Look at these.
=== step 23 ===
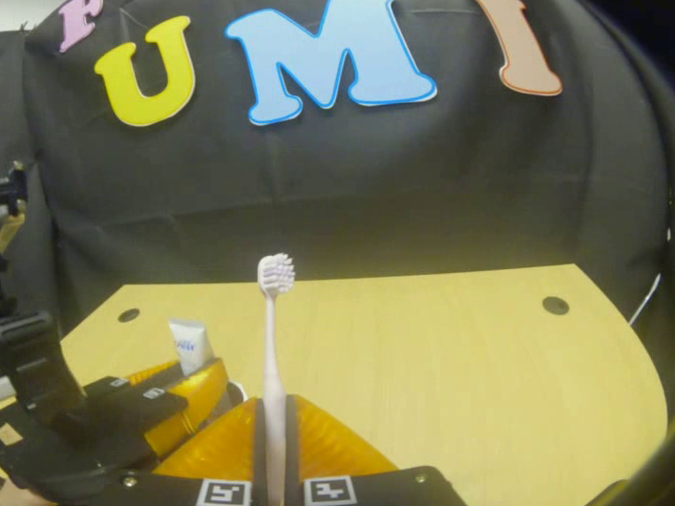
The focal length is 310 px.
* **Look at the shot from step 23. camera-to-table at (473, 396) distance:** 29.9 centimetres
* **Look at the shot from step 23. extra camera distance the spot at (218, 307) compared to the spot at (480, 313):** 9.7 centimetres
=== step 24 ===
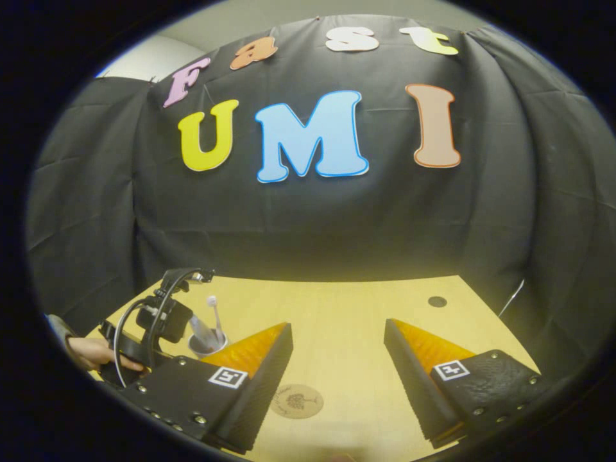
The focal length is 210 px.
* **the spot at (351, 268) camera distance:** 64.3 centimetres
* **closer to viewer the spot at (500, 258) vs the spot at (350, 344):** the spot at (350, 344)
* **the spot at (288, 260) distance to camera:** 70.6 centimetres
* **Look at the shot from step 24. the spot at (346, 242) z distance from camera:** 62.5 centimetres
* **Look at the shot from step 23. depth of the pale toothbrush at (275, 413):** 11.9 centimetres
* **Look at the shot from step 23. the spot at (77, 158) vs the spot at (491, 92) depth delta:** 23.5 centimetres
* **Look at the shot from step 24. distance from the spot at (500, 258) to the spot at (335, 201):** 57.4 centimetres
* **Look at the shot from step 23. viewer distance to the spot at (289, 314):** 53.0 centimetres
